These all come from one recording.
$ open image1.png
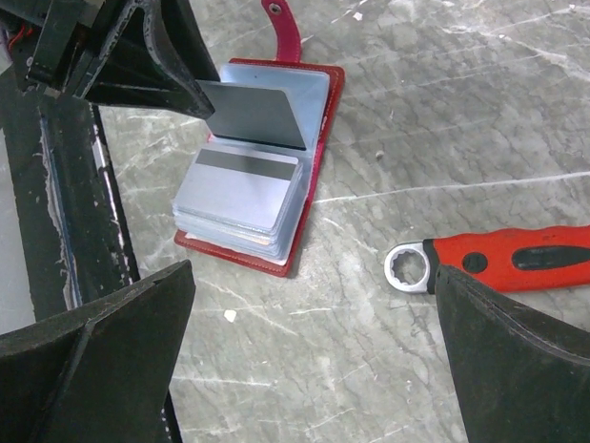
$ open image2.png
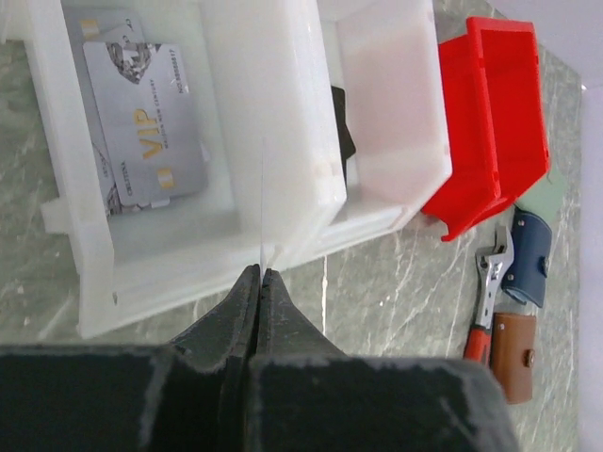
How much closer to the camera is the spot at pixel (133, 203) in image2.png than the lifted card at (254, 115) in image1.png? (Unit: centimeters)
6.8 centimetres
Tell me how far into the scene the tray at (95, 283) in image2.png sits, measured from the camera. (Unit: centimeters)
14.9 centimetres
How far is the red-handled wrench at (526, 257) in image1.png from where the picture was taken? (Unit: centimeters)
21.9 centimetres
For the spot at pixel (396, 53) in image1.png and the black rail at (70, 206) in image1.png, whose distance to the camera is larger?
The black rail at (70, 206) in image1.png
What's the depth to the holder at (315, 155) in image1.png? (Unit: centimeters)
29.8 centimetres
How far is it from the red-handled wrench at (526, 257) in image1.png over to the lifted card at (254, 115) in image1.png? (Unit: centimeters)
19.1 centimetres
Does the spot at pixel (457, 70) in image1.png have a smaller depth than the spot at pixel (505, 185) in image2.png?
Yes
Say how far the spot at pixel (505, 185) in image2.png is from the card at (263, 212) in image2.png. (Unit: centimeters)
30.6 centimetres
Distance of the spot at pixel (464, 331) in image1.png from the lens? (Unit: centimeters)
11.3 centimetres
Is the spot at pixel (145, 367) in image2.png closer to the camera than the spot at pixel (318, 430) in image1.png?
Yes
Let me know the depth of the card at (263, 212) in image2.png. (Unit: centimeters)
24.0 centimetres
